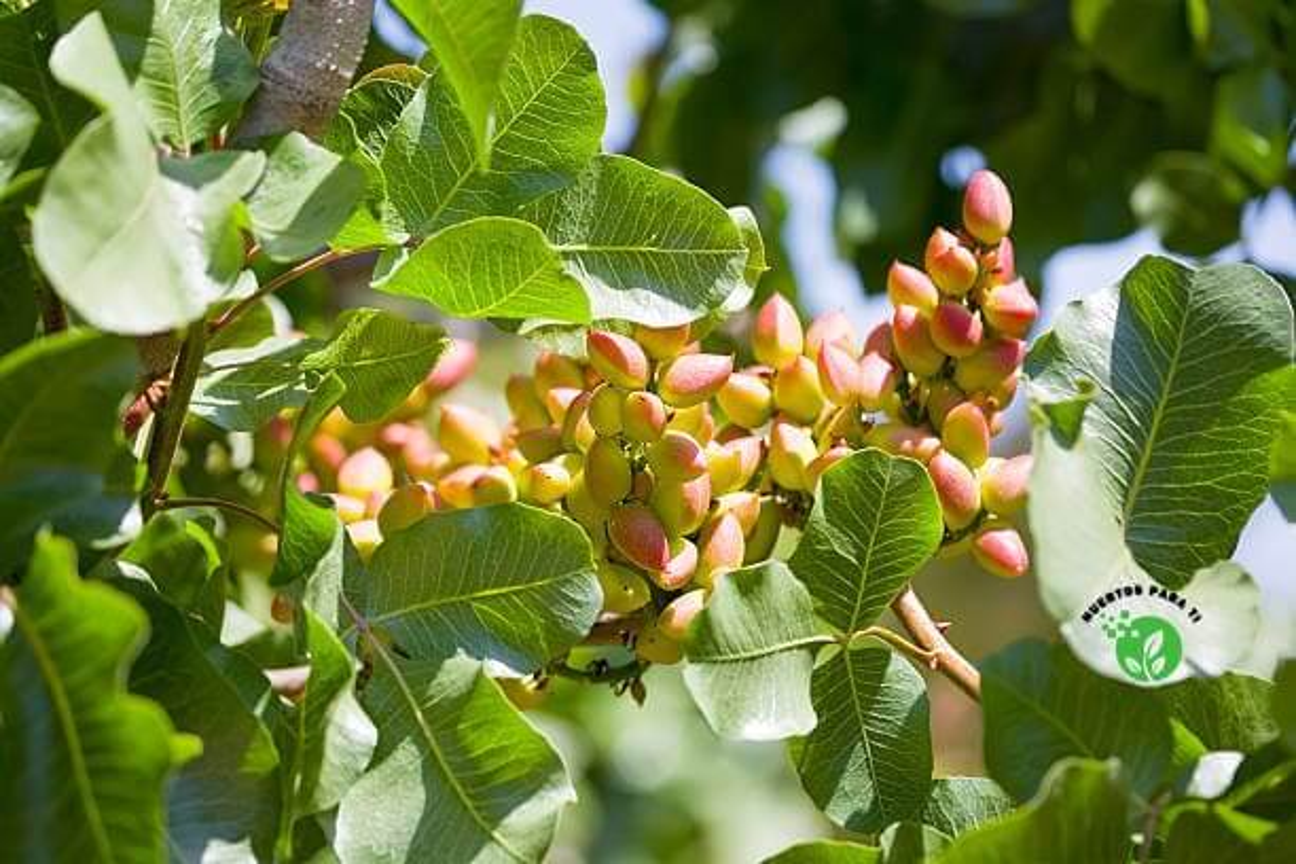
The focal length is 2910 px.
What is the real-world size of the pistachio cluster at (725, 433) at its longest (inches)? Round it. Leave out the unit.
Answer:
8
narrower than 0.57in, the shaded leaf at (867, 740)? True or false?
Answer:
false
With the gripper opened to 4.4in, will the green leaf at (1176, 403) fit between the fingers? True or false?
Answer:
true
